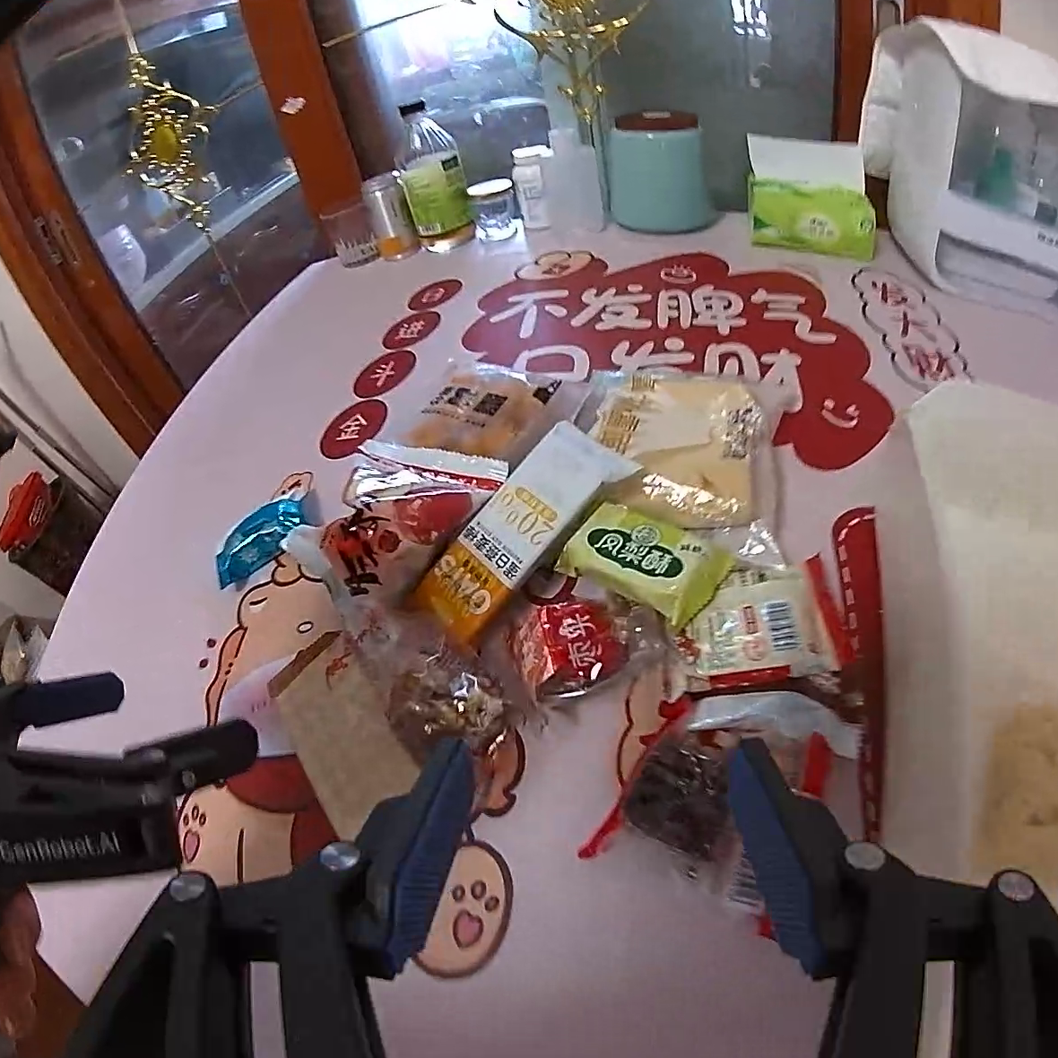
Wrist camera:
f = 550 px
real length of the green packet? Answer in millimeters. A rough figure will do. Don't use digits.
Sixty-six millimetres
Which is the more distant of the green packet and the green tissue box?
The green tissue box
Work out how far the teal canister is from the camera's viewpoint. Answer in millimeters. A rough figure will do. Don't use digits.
Four hundred eighteen millimetres
